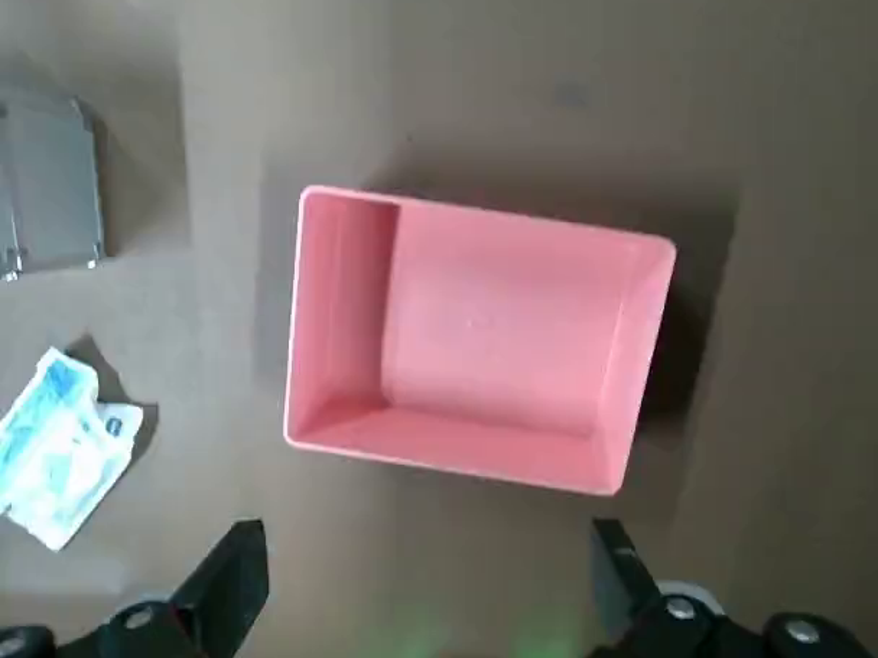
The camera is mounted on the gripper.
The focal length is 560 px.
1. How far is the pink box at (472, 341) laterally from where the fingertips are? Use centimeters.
Right by 1.6 cm.
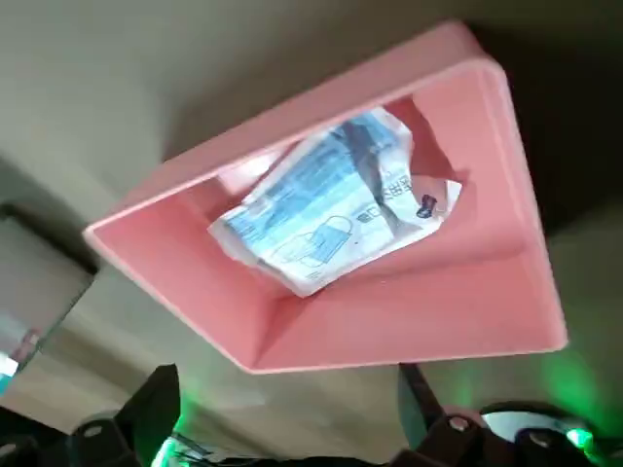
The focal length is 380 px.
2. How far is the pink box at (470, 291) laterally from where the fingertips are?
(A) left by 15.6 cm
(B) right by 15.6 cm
B
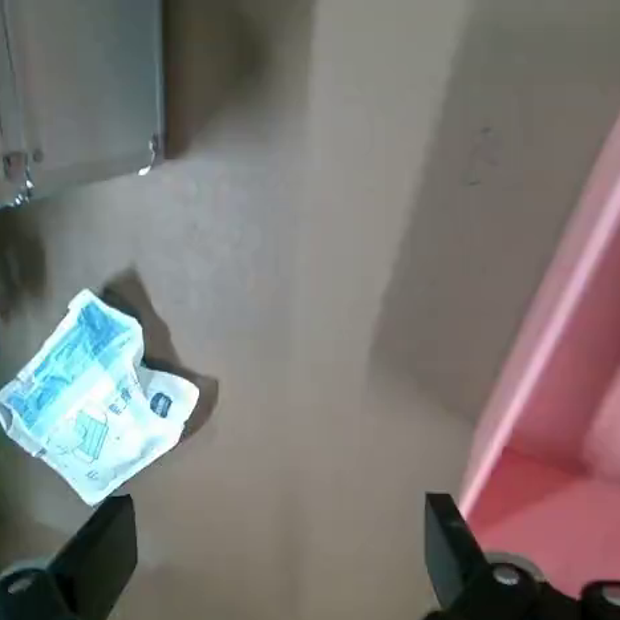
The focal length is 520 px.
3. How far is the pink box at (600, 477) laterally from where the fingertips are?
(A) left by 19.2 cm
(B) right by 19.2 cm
B
